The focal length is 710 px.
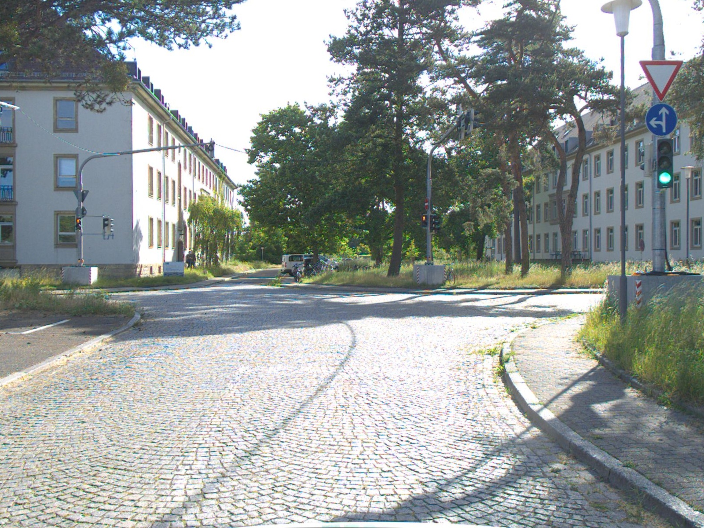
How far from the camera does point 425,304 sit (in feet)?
77.1

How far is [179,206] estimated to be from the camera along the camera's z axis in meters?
62.8

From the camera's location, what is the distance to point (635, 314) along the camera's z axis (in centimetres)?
1130

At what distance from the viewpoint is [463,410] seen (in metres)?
7.51

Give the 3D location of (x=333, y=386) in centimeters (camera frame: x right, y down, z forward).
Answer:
(-22, 140, 852)

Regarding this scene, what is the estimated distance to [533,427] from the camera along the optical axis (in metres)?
6.85

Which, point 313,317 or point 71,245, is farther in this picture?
point 71,245

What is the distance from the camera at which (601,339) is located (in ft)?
37.3

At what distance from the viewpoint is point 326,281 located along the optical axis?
39.5 meters

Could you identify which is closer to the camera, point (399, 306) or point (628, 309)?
point (628, 309)

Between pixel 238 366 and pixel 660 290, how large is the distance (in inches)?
299

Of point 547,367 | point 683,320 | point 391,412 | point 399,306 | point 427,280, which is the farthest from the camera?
point 427,280

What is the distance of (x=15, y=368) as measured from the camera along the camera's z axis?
1023cm

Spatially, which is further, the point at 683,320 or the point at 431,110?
the point at 431,110

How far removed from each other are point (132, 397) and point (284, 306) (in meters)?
14.4

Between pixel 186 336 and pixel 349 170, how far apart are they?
92.9 ft

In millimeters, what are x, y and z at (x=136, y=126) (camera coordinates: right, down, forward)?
(-14094, -8556, 46109)

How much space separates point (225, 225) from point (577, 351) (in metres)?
55.0

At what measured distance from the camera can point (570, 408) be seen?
711cm

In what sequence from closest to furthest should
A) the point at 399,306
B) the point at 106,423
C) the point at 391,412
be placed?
the point at 106,423, the point at 391,412, the point at 399,306

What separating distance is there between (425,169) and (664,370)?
1201 inches

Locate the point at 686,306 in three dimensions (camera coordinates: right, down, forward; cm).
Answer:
(384, 47, 823)

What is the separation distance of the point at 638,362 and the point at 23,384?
7.83 m
